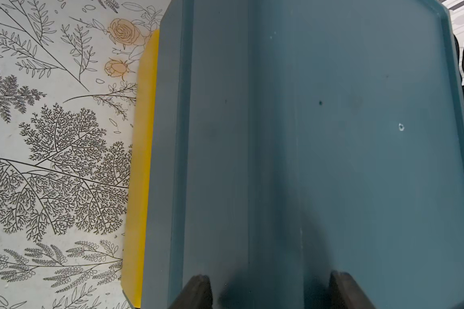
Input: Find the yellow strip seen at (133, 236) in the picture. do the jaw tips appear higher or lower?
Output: lower
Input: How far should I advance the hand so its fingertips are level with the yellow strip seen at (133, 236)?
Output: 9.1 cm
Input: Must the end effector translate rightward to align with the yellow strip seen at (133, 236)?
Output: no
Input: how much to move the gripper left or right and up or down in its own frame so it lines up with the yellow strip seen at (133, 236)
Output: 10.3 cm left, then 7.6 cm down
